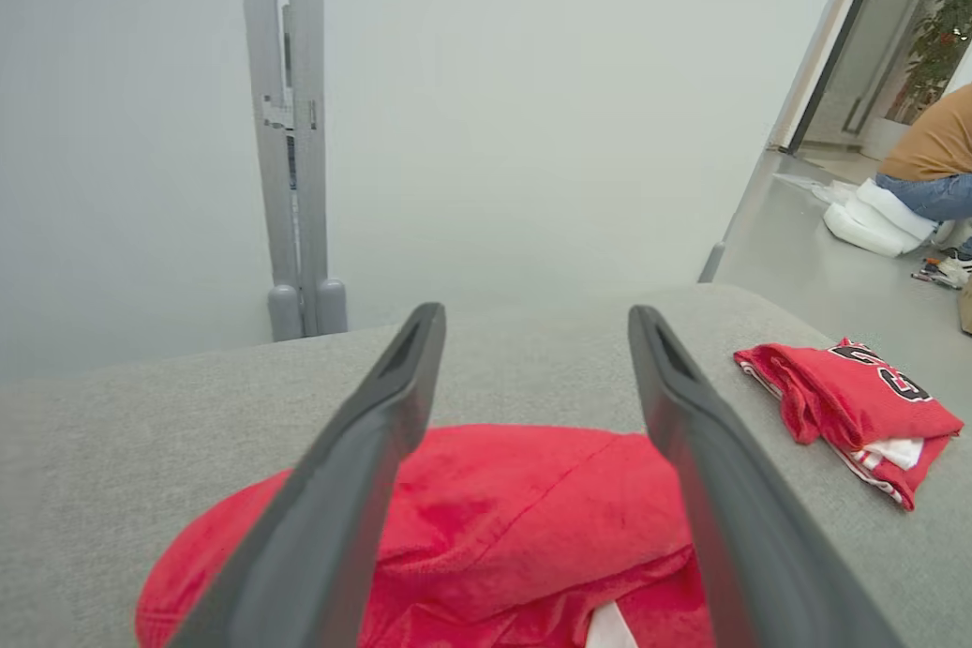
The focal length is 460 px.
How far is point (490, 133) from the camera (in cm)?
70.8
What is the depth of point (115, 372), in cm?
34.0
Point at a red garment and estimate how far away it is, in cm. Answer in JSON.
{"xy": [856, 405], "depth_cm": 39.5}
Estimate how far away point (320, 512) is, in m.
0.060
